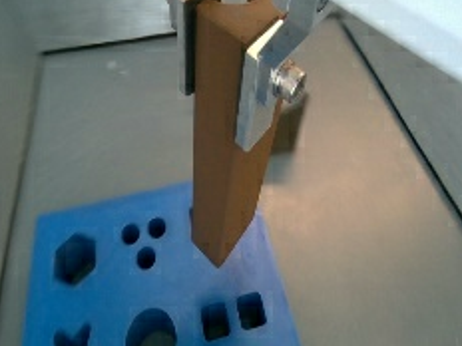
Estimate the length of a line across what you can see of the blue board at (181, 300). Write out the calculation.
Real size ≈ 23.0 cm
Endpoints: (28, 300), (285, 300)
Apparent size = 285 - 28 = 257 px
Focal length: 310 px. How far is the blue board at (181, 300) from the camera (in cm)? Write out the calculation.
Depth = focal length × real size / apparent size = 310 × 23.0 / 257 = 27.7 cm
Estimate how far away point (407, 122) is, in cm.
44.5
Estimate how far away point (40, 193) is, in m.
0.392
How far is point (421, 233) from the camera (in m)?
0.365
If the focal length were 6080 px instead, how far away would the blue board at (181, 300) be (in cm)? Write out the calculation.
Depth = focal length × real size / apparent size = 6080 × 23.0 / 257 = 544.1 cm
